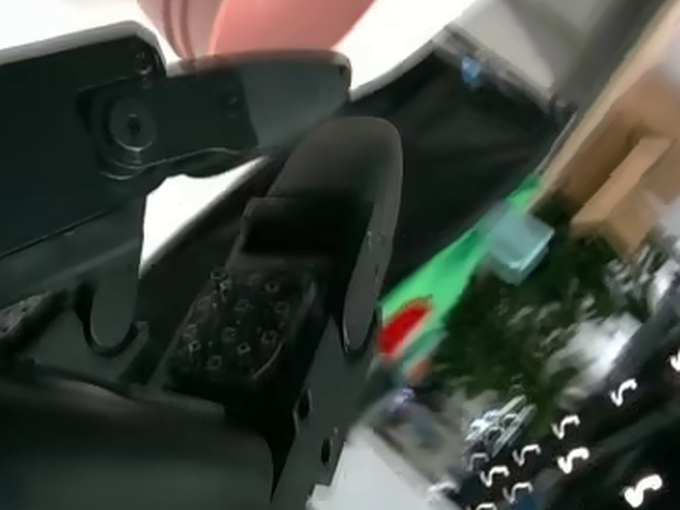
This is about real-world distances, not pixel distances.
A straight line from the point at (157, 124) to the point at (675, 492) would be 5.2 m long.
A straight line from the point at (475, 141) to the point at (608, 93) would be 1.0 m long.
A straight line from the point at (656, 279) to the point at (468, 370) would be 1.1 m long.
Between the point at (468, 370) and the point at (475, 141), the greater distance from the camera belongs to the point at (468, 370).
Seen from the camera, the point at (675, 492) lies at a depth of 4.6 m.
